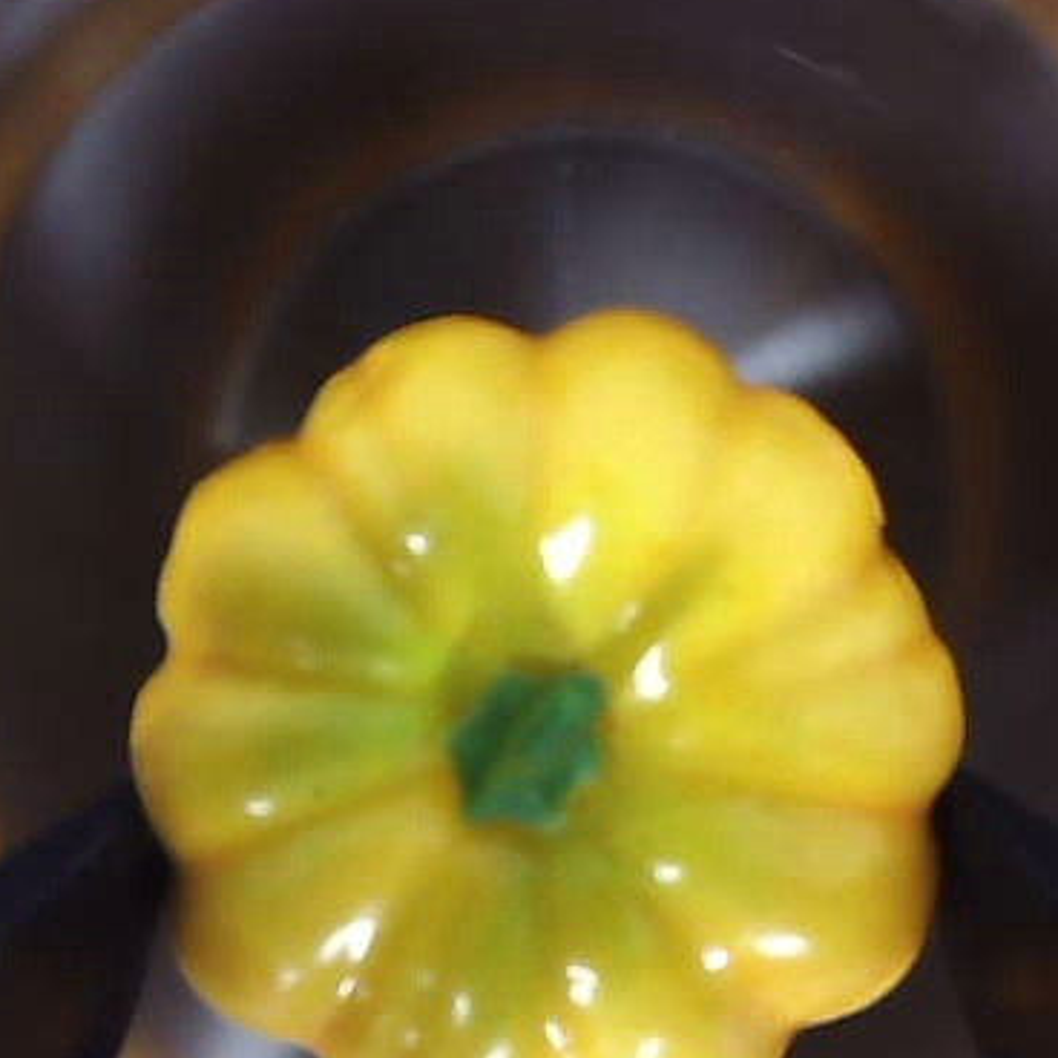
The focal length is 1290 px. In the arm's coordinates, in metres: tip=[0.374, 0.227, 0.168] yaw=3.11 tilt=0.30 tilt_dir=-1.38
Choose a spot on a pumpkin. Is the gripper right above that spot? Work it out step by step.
Pumpkin: pixel (553, 728)
Going straight down, the gripper lands at: (553, 816)
Error right in the picture ≈ 0.001 m
Error up in the picture ≈ 0.015 m
Picture right, in the arm's axes = (cos(yaw), sin(yaw)) = (cos(3.11), sin(3.11)) = (-1.000, 0.032)
Picture up, in the arm's axes = (-sin(yaw), cos(yaw)) = (-0.032, -1.000)
Move = error right × picture right + error up × picture up = 0.001 × (-1.000, 0.032) + 0.015 × (-0.032, -1.000) = (-0.001, -0.015) m
New position = tip + move = (0.374, 0.227) + (-0.001, -0.015) = (0.373, 0.212) m
Distance to move = √((-0.001)² + (-0.015)²) = 0.015 m
Lined up (within 0.02 m)? 0.015 < 0.02, so yes
